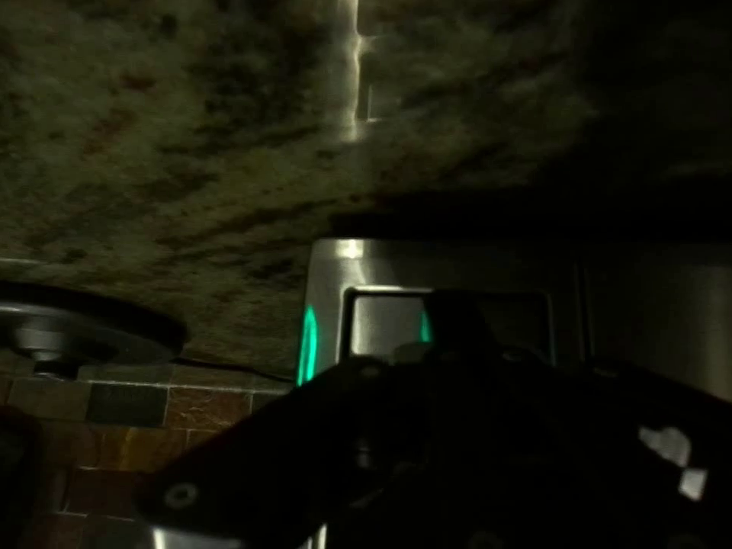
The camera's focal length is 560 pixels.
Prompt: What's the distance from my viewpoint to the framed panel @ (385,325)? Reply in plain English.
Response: It's 191 millimeters away.

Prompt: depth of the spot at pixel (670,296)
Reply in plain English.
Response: Somewhere near 188 millimeters.

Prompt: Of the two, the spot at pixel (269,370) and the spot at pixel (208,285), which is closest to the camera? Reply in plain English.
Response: The closer one is the spot at pixel (208,285).

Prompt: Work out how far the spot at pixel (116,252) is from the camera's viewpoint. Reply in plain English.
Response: 258 millimeters, roughly.

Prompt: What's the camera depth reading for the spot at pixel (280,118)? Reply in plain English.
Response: 156 millimeters, roughly.

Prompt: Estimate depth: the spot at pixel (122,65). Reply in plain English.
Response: About 139 millimeters.

